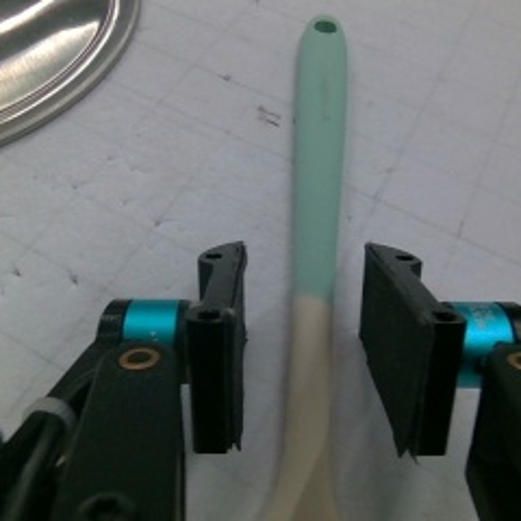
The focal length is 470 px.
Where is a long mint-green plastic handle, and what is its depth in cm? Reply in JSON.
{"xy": [324, 53], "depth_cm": 15.4}
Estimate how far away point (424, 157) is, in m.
0.140
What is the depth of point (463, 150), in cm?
14.2
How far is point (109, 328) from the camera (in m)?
0.078
